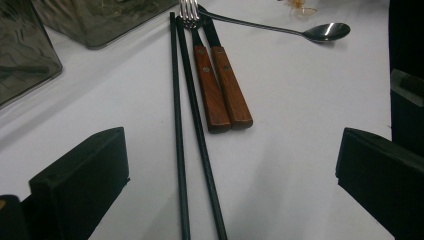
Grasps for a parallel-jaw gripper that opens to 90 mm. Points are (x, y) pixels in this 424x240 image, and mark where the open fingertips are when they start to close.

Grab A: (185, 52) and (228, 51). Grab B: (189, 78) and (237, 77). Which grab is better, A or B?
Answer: B

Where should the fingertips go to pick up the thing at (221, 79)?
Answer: [[185, 87], [245, 84]]

